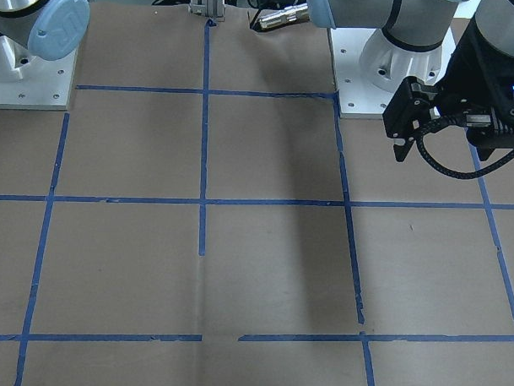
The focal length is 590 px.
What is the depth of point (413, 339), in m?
0.868
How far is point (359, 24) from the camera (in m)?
0.972
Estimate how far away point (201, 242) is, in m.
0.934
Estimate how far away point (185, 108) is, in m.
1.067
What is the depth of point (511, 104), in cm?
45.0
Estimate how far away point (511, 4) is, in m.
0.431
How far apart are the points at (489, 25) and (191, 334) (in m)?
0.567
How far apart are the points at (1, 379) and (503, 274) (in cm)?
76.7
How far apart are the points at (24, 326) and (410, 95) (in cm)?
62.2
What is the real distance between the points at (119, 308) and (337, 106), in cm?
54.2
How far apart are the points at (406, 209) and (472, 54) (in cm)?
51.6
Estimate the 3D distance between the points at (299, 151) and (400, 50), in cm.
25.5
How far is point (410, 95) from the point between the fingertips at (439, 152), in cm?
11.9
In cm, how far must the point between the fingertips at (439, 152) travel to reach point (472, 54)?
15.9
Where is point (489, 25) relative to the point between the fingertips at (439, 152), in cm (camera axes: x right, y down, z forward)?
-1.7, -7.0, -17.2
